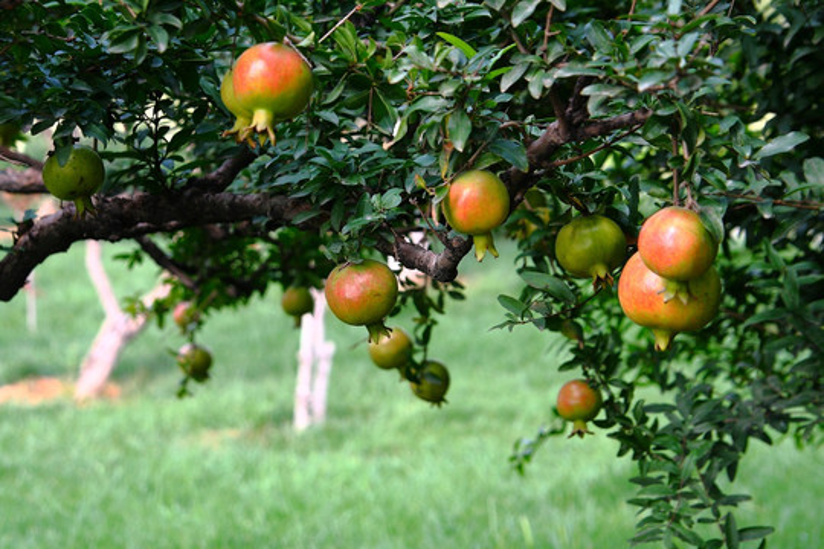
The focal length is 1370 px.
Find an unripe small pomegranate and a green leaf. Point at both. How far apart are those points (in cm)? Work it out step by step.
Unripe small pomegranate: at (591, 247), depth: about 128.1 cm
Green leaf: at (782, 144), depth: about 127.4 cm
Gap in the image plane: about 20.1 cm
Depth gap = 128.1 - 127.4 = 0.7 cm
Total distance = sqrt(gap in the image plane^2 + depth gap^2) = sqrt(20.1^2 + 0.7^2) = 20.1 cm
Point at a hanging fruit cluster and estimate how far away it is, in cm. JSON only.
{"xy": [672, 276], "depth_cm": 112.8}
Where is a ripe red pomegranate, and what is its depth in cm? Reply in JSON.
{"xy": [663, 308], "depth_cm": 116.0}
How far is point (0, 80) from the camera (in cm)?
140.3
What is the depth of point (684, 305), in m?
1.152
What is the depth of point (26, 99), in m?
1.361
